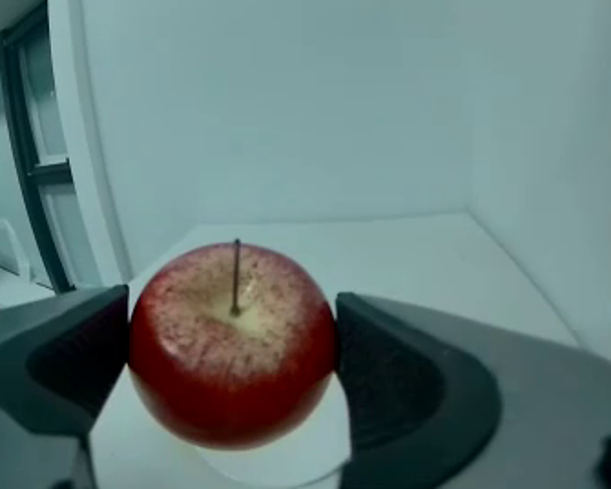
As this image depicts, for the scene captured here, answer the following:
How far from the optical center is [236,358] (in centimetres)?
7.7

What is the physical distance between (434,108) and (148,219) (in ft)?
2.394

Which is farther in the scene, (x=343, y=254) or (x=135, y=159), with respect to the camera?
(x=135, y=159)

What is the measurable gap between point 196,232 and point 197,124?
250 millimetres

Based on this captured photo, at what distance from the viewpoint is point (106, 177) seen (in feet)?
2.057

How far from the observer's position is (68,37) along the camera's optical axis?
40.1 centimetres

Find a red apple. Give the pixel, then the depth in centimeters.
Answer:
(232, 343), 7.8 centimeters

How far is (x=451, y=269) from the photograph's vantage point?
1.362 ft

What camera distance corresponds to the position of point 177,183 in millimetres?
608

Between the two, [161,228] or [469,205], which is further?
[161,228]

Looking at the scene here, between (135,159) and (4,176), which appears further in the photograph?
(4,176)

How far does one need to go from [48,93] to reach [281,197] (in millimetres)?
1285

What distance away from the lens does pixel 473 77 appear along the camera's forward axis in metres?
0.428

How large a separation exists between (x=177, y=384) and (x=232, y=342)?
20mm

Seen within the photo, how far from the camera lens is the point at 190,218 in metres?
0.649

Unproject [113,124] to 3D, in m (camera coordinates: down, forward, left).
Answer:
(-0.288, 0.550, 0.493)

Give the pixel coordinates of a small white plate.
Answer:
[283,462]

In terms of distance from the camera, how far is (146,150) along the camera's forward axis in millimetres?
576

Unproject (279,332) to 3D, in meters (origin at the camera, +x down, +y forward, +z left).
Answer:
(0.026, 0.083, 0.007)
